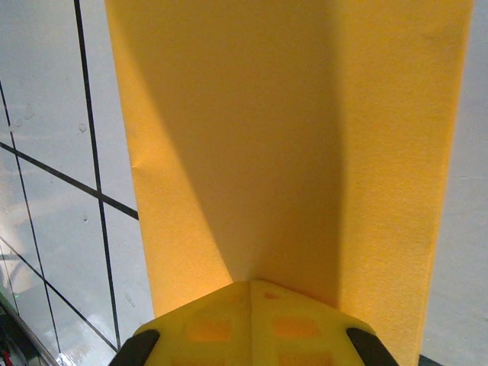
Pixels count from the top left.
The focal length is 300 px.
To face the orange-yellow paper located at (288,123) head-on, the hand should translate 1cm right and 5cm up.
Seen from the camera, the orange-yellow paper lies at a depth of 7cm.
